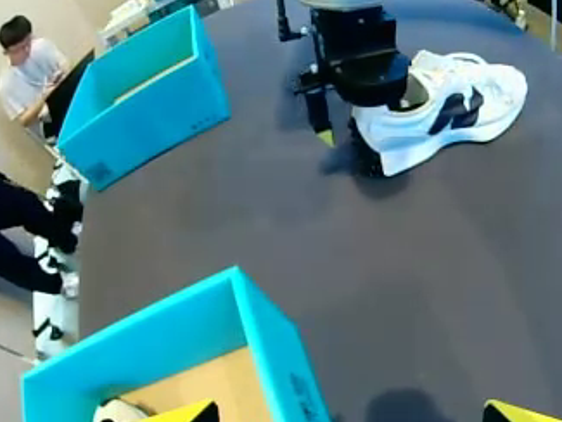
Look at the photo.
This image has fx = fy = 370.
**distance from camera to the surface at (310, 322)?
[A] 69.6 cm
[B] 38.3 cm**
[B]

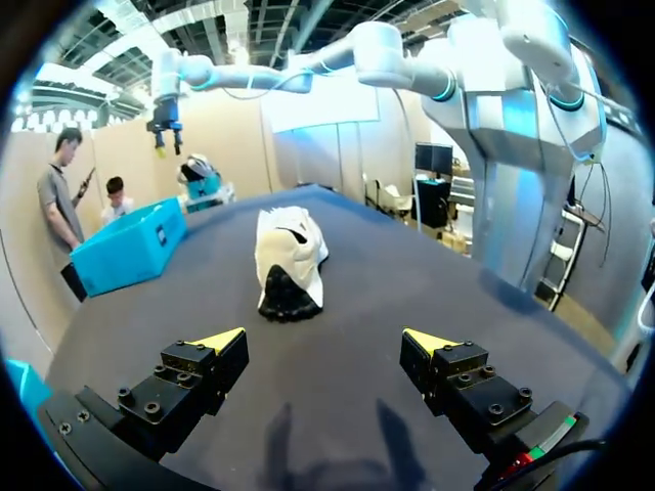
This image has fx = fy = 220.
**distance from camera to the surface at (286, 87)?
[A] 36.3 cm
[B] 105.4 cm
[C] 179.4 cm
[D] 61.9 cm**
[D]

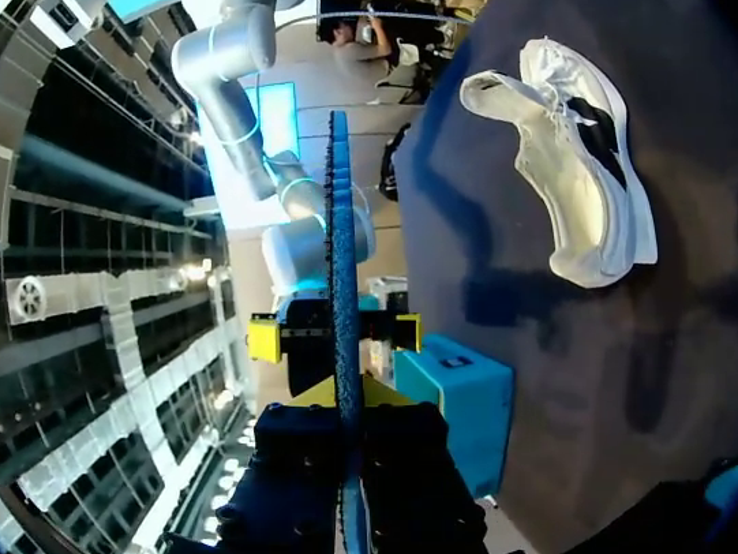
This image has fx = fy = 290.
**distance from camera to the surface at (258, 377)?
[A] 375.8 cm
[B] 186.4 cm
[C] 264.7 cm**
[C]

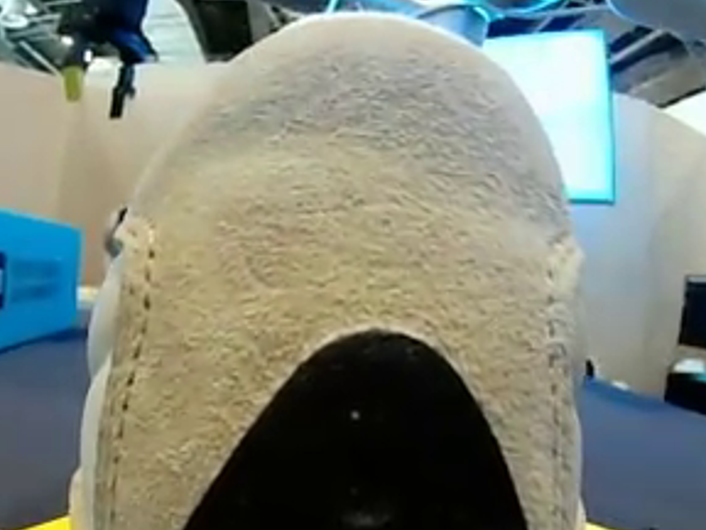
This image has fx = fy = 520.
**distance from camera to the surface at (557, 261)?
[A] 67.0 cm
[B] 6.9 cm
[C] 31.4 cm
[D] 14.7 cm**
[B]

